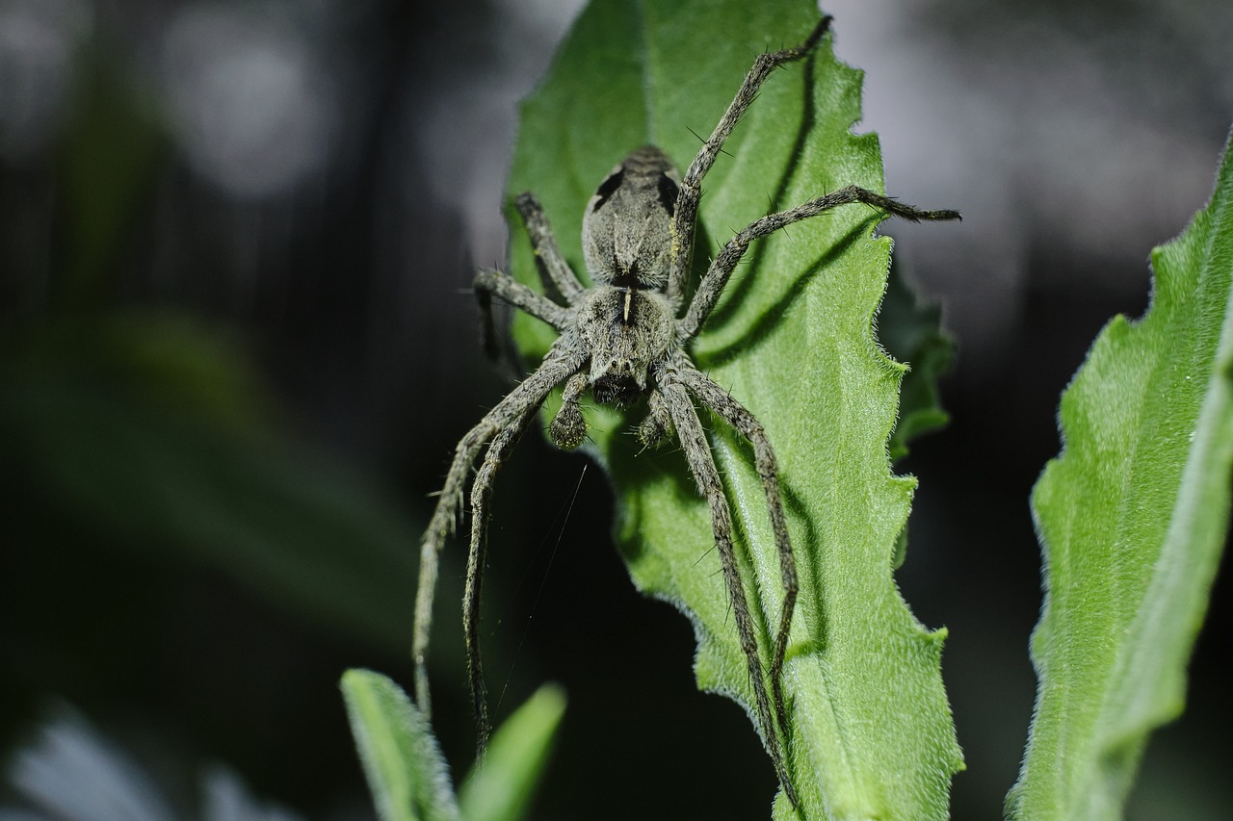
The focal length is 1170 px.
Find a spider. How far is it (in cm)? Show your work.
Position in the image: (634, 368)
Opposite edges: (480, 750), (763, 53)
Size in pixels = √((763 - 480)² + (750 - 53)²) = 752 px
True size ≈ 3.5 cm
Distance = focal length · true size / size in pixels = 1170 · 3.5 / 752 = 5.4 cm
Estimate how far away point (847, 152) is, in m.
0.039
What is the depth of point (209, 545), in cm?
7.1
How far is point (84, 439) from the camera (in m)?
0.074
